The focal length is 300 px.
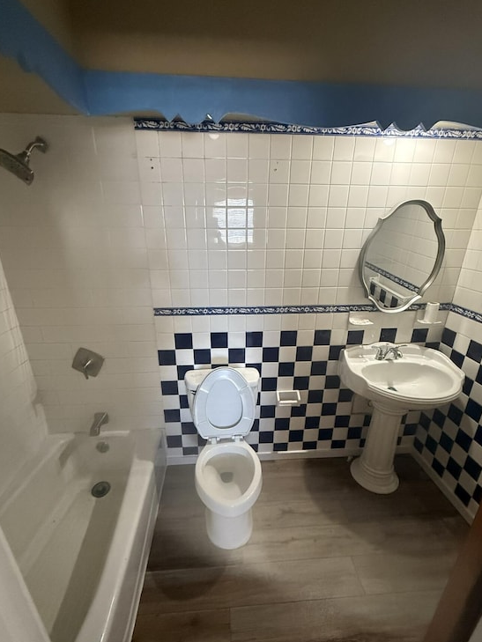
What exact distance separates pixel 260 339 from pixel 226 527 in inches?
35.3

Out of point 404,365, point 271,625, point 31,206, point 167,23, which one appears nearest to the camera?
point 167,23

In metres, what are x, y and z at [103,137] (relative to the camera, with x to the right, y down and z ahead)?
(-0.56, -0.74, 1.28)

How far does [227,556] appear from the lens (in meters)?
1.30

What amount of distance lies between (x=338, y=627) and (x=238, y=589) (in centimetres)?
40

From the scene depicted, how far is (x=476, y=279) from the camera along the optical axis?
146 cm

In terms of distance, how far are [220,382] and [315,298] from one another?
65 cm

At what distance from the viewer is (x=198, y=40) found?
74cm

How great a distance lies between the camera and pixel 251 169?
135 centimetres

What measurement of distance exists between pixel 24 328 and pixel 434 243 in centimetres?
205

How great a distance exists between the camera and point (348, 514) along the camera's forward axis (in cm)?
149

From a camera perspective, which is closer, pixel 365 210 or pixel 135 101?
pixel 135 101

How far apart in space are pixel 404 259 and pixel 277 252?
0.65m

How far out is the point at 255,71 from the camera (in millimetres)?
780

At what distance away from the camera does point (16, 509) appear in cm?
122

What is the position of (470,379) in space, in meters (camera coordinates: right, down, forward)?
(1.14, 0.30, 1.47)

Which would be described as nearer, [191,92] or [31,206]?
[191,92]

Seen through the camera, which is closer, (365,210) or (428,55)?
(428,55)

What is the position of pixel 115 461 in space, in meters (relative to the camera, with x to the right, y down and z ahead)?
(-0.70, 0.79, 1.63)

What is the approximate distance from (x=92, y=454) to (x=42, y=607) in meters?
0.66

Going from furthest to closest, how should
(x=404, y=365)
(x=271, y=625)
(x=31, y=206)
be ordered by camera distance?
(x=404, y=365), (x=31, y=206), (x=271, y=625)

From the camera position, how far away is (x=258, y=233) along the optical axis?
4.71ft

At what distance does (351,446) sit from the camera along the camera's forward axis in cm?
182
